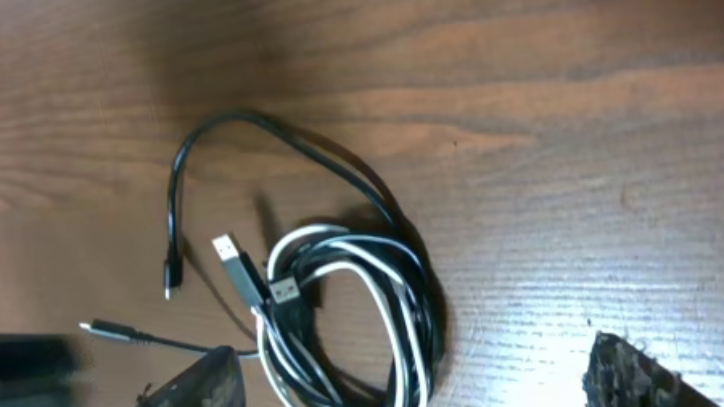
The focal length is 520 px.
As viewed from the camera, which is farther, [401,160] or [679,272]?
[401,160]

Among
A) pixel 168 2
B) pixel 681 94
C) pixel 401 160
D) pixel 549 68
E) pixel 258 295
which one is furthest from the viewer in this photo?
pixel 168 2

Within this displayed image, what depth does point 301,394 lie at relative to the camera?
27.0cm

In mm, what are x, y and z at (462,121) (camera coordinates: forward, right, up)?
(211, 41, 33)

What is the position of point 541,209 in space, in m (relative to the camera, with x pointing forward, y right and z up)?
(0.197, 0.069, -0.003)

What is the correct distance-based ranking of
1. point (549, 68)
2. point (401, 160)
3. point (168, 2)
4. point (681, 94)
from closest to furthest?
point (681, 94)
point (549, 68)
point (401, 160)
point (168, 2)

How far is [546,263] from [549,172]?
0.116 feet

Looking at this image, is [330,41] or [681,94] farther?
[330,41]

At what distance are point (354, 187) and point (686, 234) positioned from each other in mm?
139

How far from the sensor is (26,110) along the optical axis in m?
0.421

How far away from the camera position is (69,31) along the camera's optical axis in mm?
369

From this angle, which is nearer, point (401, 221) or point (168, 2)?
point (401, 221)

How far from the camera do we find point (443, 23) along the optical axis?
0.209 metres

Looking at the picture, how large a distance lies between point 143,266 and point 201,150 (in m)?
0.104

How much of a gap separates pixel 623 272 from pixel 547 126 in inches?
2.38

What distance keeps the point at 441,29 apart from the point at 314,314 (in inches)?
6.08

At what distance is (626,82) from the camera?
0.173 m

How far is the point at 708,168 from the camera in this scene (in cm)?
16.2

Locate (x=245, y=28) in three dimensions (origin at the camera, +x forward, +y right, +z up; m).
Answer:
(0.273, -0.059, 0.090)

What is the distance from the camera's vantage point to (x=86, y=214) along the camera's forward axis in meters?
0.393

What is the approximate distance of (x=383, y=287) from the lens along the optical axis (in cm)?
23.6

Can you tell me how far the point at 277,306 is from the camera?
260 millimetres

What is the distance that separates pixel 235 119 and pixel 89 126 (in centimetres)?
14.6
